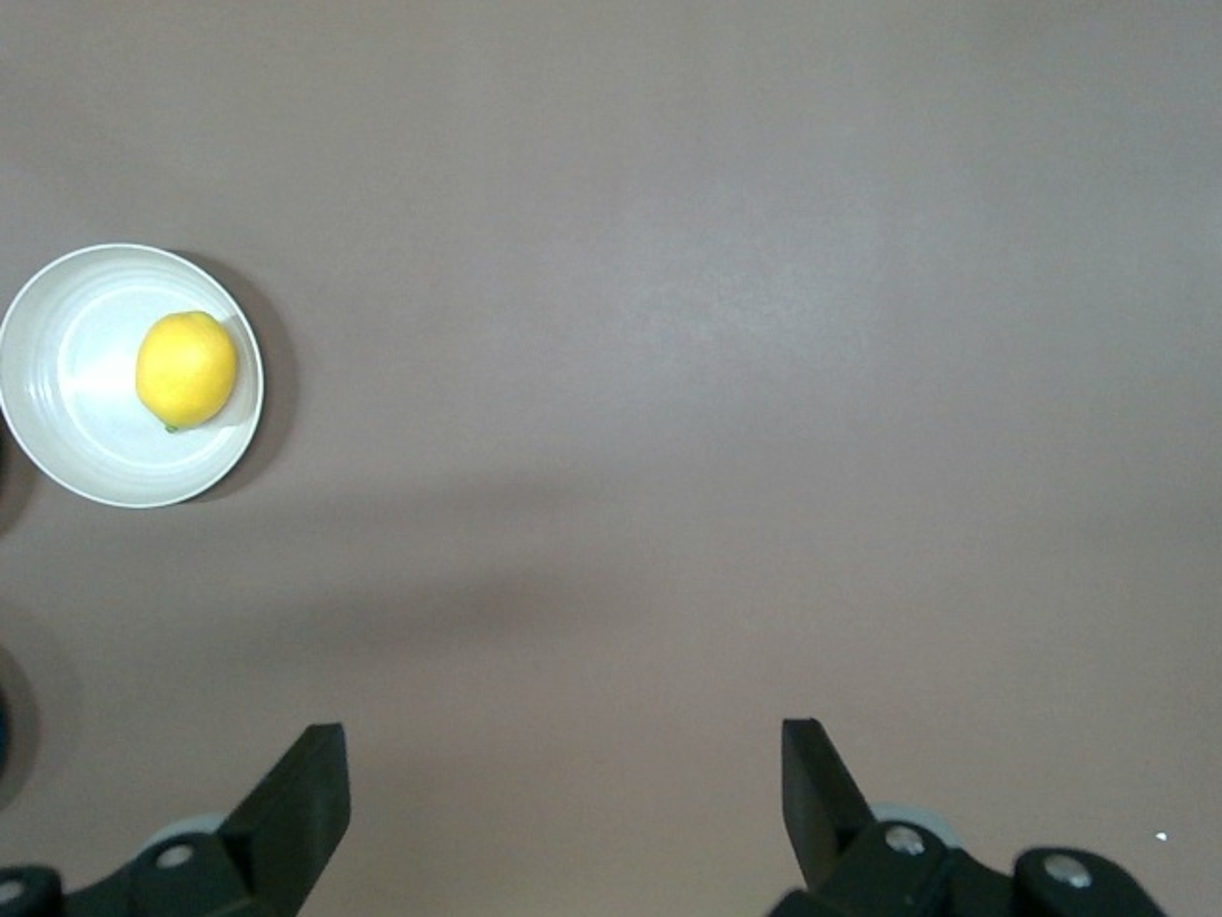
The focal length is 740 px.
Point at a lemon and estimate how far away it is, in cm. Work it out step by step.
Position in the image: (188, 354)
Endpoints: (186, 312), (186, 426)
Span in the image = 426 - 312 = 114 px
Actual span ≈ 8.2 cm
Depth = focal length * actual span / span in the image = 740 * 8.2 / 114 = 53.2 cm
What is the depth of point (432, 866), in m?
0.62
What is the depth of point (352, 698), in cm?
60.4
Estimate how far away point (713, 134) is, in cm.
56.7
